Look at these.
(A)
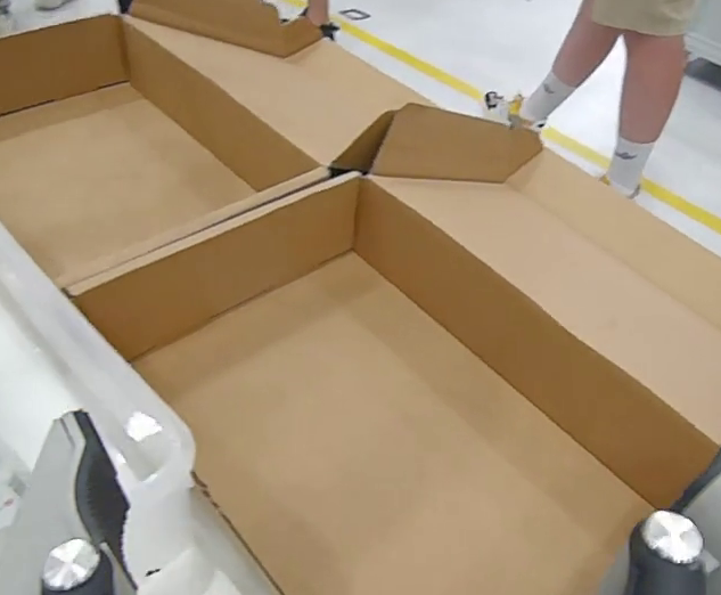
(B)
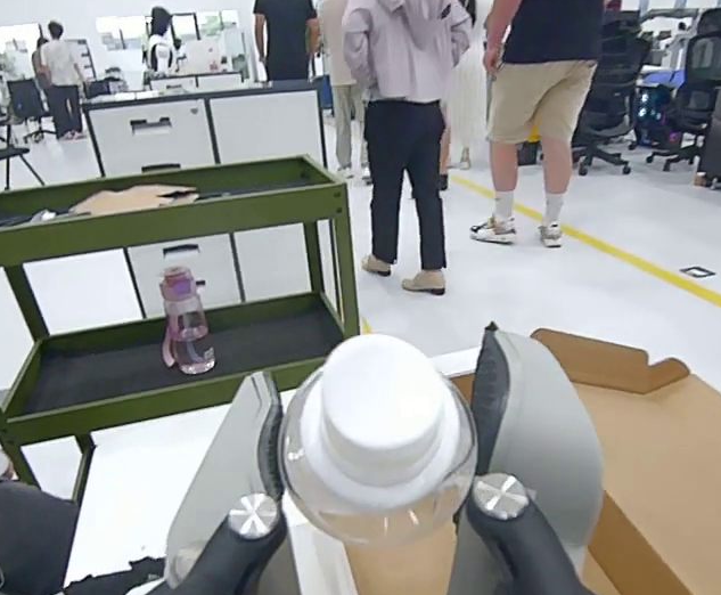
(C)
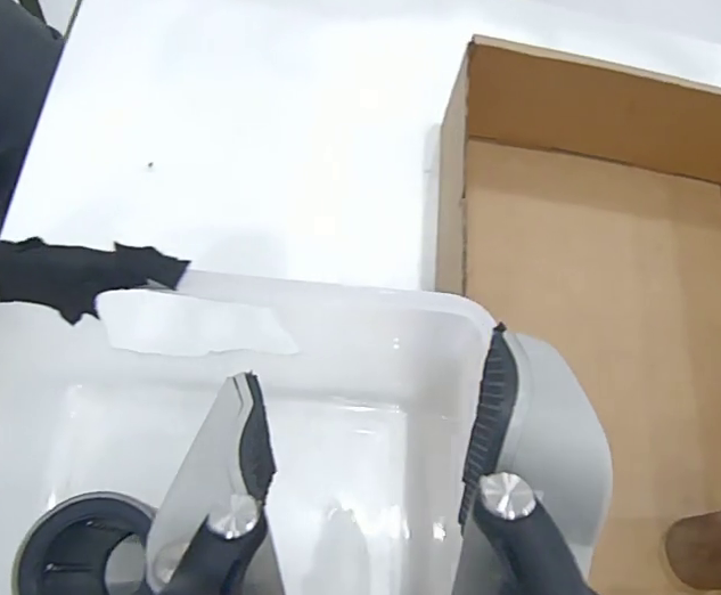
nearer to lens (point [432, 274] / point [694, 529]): Point [694, 529].
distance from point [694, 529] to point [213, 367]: 24.9 centimeters.
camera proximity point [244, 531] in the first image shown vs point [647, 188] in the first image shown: Point [244, 531] in the first image shown.
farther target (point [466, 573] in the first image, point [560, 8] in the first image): Point [560, 8] in the first image.
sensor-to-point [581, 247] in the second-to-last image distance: 268.1 centimeters.
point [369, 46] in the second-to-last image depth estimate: 212.9 centimeters.
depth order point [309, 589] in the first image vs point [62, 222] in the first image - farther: Point [62, 222] in the first image.
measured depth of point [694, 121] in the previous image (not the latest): 387.5 centimeters.
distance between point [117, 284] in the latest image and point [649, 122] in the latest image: 32.0 centimeters.
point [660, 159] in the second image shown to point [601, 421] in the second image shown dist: 460.9 centimeters.
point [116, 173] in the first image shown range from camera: 49.6 centimeters.
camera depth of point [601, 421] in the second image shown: 50.0 centimeters.
